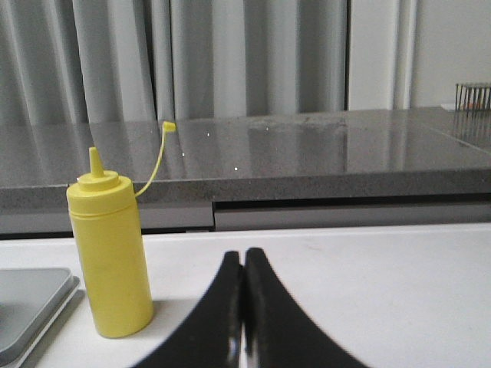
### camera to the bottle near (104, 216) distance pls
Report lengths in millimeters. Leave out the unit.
354

